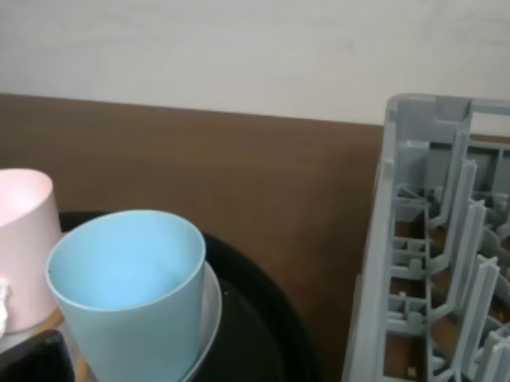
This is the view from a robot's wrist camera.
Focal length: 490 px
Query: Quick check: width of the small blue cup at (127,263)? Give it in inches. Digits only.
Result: 2.6
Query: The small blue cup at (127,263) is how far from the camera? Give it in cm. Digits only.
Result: 27.8
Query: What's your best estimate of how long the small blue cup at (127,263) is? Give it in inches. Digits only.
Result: 3.7
